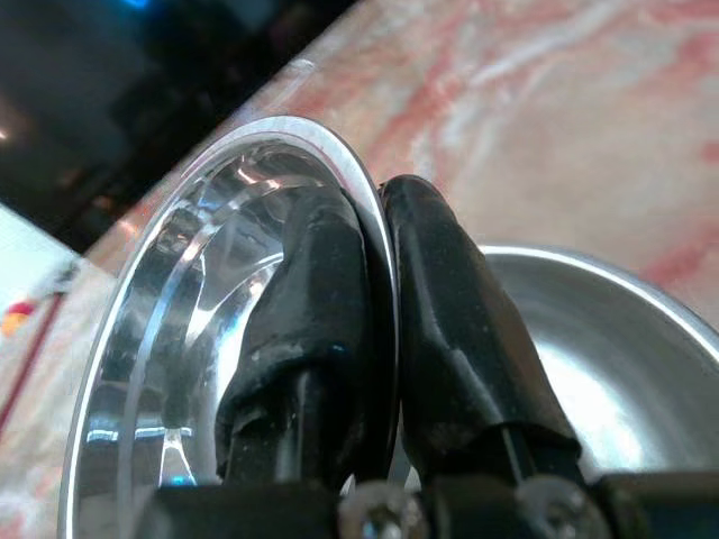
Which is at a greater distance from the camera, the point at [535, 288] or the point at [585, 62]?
point at [585, 62]
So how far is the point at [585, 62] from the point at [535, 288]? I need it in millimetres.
181
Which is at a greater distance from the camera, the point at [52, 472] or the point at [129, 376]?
point at [52, 472]
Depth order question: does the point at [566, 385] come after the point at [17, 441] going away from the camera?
no
